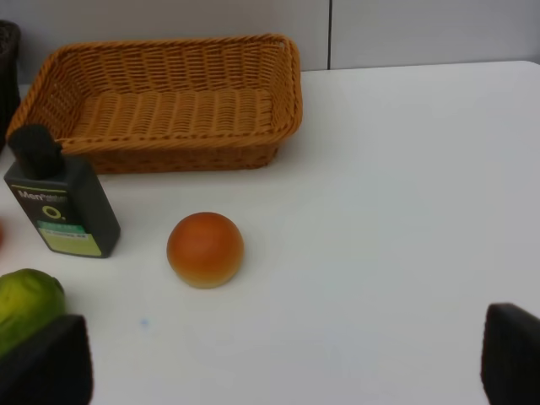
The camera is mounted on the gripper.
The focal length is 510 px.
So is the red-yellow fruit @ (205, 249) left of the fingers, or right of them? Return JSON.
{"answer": "left"}
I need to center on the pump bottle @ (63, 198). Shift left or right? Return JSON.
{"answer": "left"}
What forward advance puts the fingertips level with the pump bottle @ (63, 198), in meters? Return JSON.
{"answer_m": 0.281}
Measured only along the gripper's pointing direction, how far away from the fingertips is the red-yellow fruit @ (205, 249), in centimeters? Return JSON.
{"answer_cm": 27.4}
